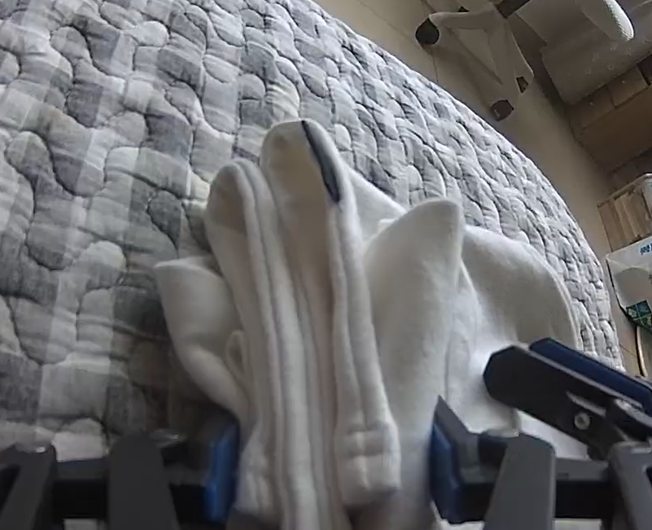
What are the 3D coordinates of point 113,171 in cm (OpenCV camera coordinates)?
(-6.3, -2.8, 17.1)

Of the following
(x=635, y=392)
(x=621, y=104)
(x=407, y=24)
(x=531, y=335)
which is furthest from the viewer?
(x=621, y=104)

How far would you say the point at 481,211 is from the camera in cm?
32.0

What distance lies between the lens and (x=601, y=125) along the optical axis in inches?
83.65

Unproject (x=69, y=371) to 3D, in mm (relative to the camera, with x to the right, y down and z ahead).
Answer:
(-61, 26, 135)

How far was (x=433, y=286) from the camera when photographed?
0.146 metres

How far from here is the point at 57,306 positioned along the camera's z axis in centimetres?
14.1

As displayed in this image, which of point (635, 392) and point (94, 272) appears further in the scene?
point (635, 392)

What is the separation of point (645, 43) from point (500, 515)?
2332mm

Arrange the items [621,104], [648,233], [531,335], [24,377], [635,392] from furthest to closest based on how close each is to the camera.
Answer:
1. [621,104]
2. [648,233]
3. [531,335]
4. [635,392]
5. [24,377]

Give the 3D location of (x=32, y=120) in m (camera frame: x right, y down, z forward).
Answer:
(-0.084, -0.041, 0.157)

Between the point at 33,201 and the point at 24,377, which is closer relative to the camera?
the point at 24,377

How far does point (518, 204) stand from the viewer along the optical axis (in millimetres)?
360

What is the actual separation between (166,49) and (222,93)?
0.027m

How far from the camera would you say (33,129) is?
0.516 ft

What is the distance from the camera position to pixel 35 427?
12.4 cm

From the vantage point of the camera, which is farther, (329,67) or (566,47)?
(566,47)

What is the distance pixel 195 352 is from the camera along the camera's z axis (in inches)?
5.25

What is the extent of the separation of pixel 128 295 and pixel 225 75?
109 mm

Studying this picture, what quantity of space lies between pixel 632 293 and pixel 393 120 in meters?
1.634

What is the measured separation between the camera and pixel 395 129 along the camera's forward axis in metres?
0.300

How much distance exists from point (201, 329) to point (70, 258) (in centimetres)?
4.4

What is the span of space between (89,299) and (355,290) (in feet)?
0.229
